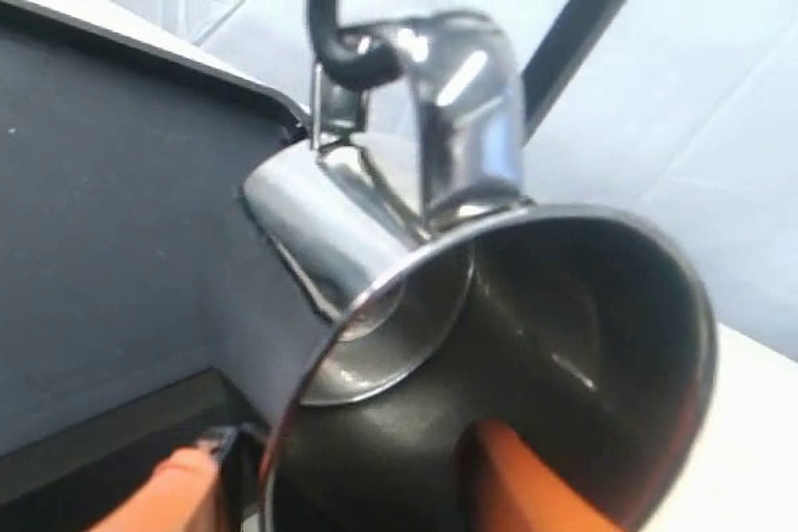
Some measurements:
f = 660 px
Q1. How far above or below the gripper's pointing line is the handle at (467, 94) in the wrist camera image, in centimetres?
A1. up: 6.6 centimeters

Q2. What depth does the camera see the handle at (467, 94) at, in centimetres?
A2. approximately 9.5 centimeters

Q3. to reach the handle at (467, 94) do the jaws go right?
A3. yes

